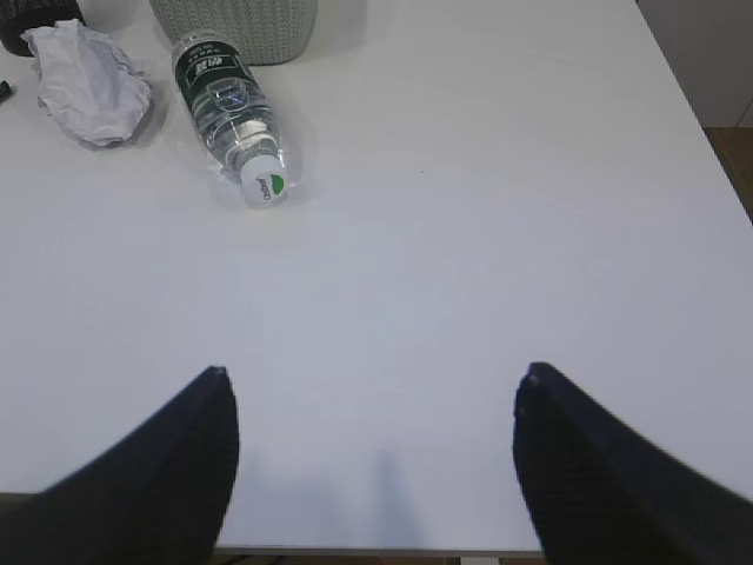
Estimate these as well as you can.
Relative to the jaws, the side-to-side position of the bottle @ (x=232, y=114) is 0.098 m to the left.
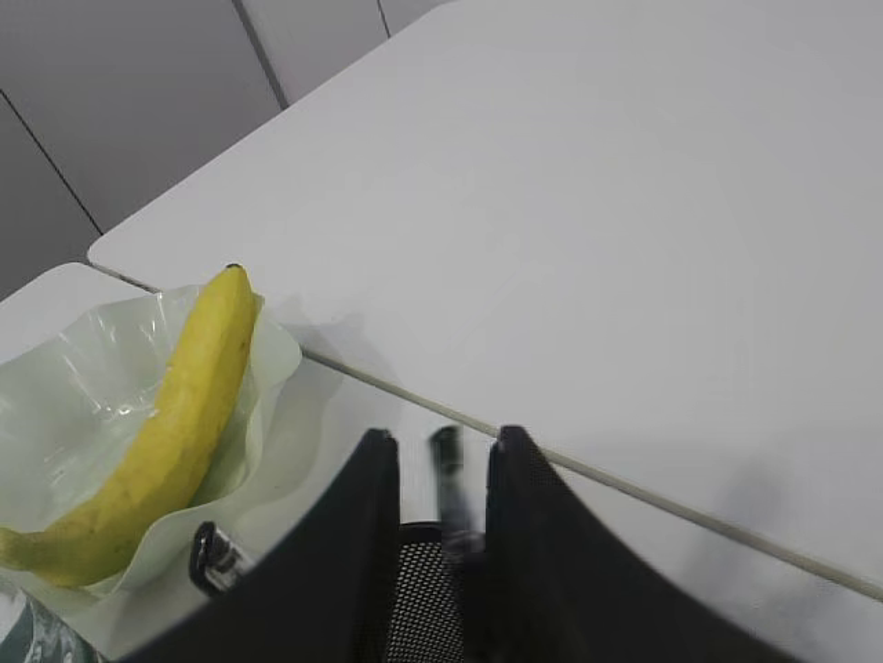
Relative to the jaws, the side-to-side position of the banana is 0.135 m to the left.
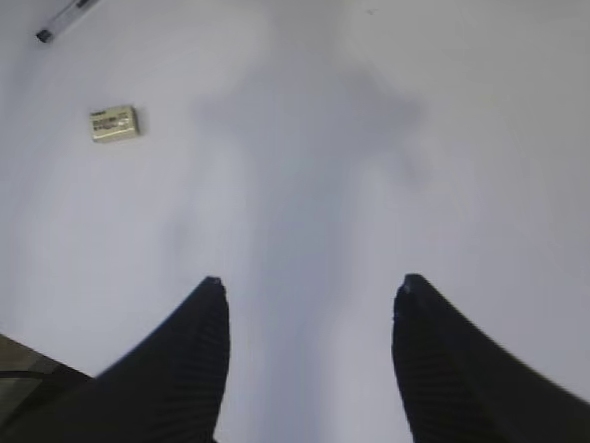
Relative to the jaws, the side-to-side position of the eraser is 0.139 m to the left.
